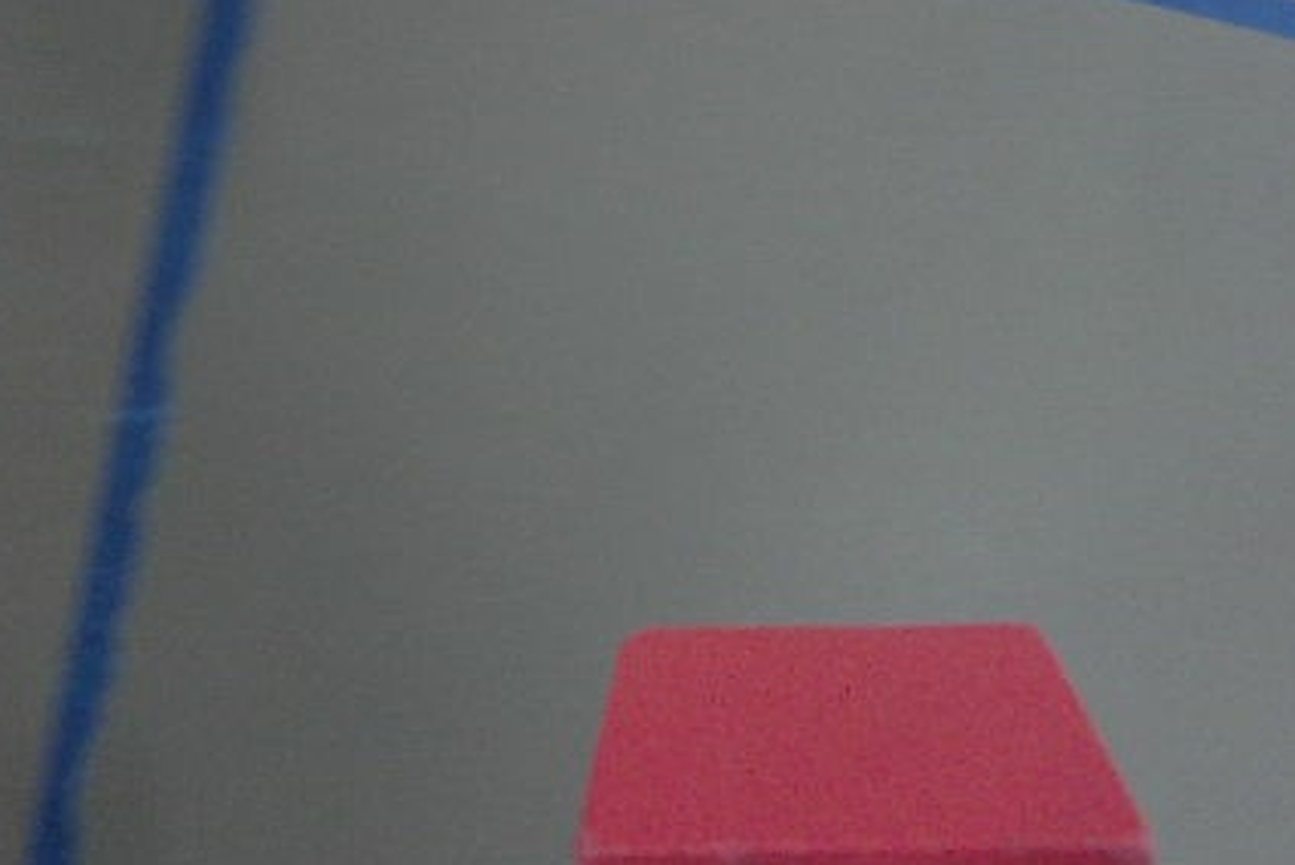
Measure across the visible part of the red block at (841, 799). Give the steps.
Actual size ≈ 4.9 cm
Opposite edges: (587, 799), (1128, 799)
Apparent size = 1128 − 587 = 541 px
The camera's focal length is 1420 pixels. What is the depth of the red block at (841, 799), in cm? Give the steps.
Distance = focal length × actual size / apparent size = 1420 × 4.9 / 541 = 12.9 cm
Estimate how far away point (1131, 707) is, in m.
0.374
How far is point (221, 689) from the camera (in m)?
0.311
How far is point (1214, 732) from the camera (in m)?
0.381
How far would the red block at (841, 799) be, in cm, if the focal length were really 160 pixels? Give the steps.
Distance = focal length × actual size / apparent size = 160 × 4.9 / 541 = 1.4 cm
